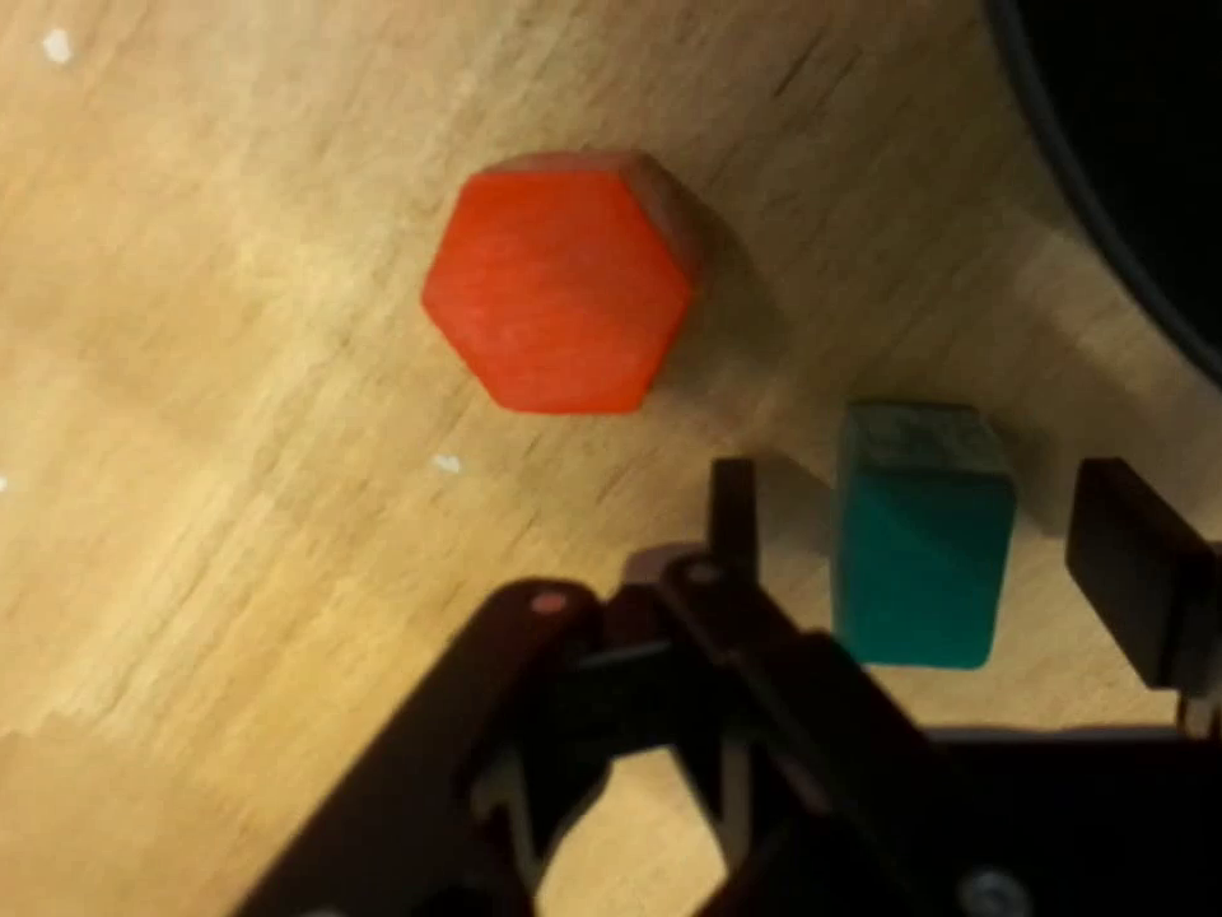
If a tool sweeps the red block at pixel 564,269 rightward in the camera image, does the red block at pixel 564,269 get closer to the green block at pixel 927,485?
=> yes
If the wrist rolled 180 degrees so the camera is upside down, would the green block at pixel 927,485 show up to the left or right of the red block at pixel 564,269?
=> left
